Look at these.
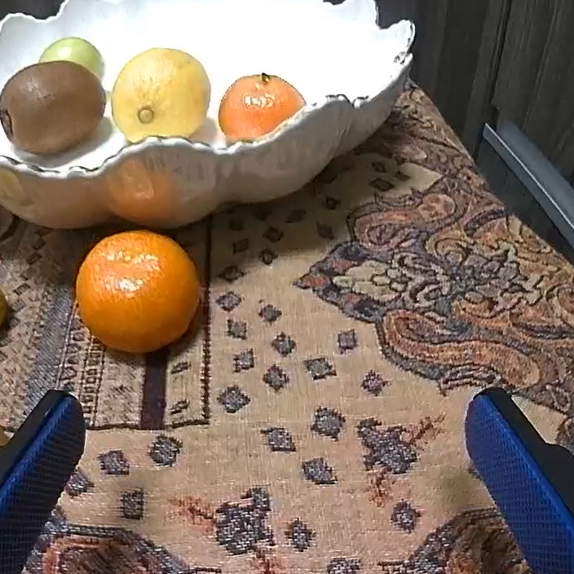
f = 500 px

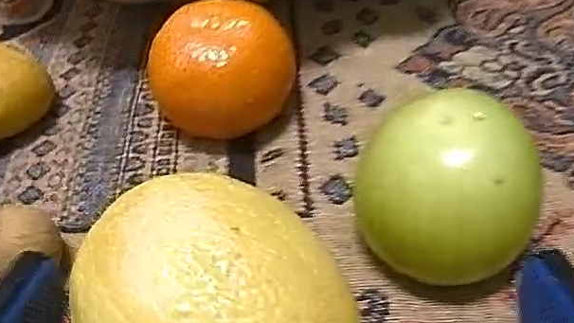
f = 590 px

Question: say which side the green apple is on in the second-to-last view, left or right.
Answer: Left.

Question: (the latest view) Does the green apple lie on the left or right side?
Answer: Right.

